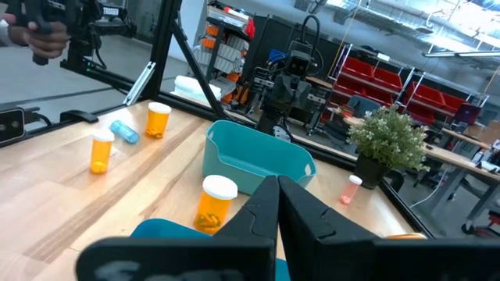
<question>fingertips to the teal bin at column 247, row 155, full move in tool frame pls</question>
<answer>20 mm to the left, 166 mm down, 408 mm forward</answer>
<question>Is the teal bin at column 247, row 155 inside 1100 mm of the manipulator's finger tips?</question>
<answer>yes</answer>
